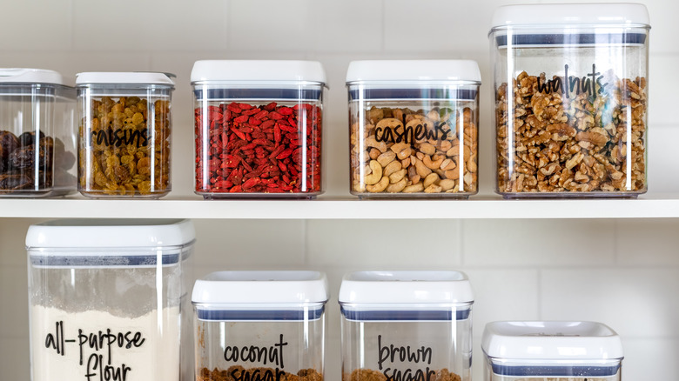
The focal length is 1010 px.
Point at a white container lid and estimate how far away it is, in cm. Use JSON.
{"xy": [108, 235], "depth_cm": 85.8}
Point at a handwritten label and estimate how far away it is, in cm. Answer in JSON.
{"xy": [413, 132], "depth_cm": 85.5}
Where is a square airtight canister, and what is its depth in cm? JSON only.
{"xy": [571, 99], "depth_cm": 84.7}
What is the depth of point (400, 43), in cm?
100.7
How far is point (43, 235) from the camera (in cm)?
86.2
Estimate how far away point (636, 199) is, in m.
0.855
